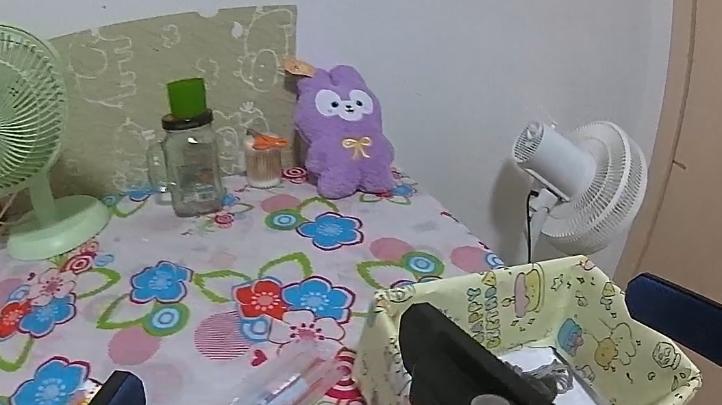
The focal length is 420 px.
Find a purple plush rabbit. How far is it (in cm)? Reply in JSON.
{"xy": [346, 133], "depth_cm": 59.3}
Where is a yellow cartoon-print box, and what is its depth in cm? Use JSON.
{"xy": [627, 328], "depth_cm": 24.3}
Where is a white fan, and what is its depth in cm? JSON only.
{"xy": [589, 184], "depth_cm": 66.4}
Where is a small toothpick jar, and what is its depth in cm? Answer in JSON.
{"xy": [265, 163], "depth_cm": 63.3}
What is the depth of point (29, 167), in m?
0.42
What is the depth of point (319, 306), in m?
0.41
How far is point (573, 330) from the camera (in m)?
0.30
